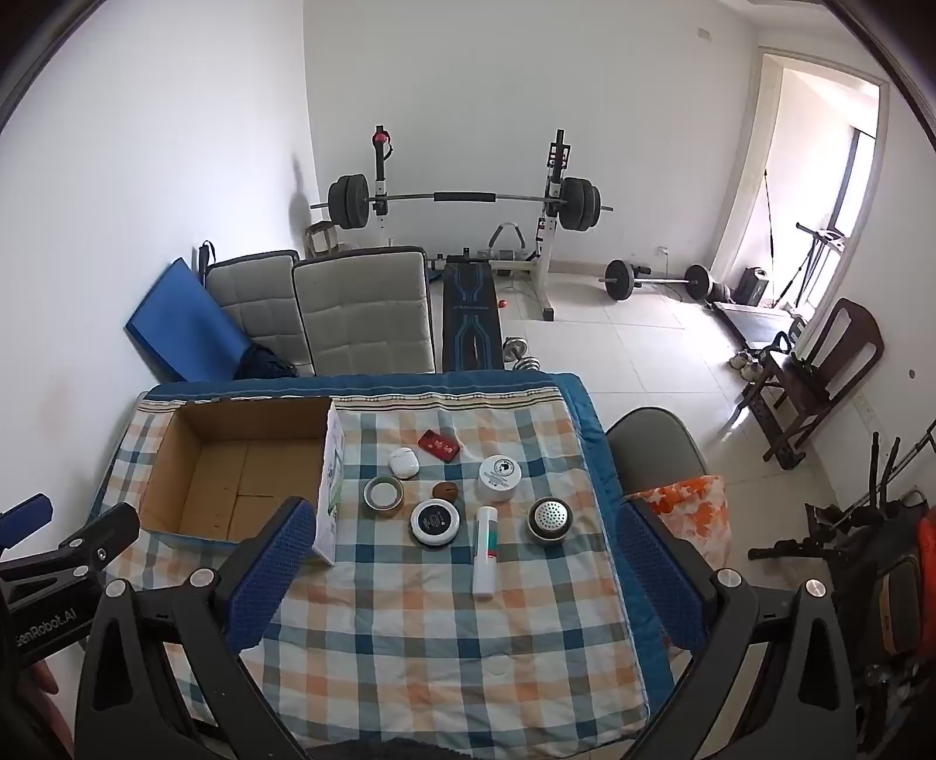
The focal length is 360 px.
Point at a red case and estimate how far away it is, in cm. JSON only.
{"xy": [440, 447], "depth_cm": 61.9}
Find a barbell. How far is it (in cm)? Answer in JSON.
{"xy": [619, 278], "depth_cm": 216.0}
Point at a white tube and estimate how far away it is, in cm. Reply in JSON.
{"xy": [485, 536], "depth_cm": 50.2}
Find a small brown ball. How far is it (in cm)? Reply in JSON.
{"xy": [446, 489], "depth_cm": 55.8}
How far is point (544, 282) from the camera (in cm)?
218.9
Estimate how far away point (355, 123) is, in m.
1.610
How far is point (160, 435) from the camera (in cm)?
60.2
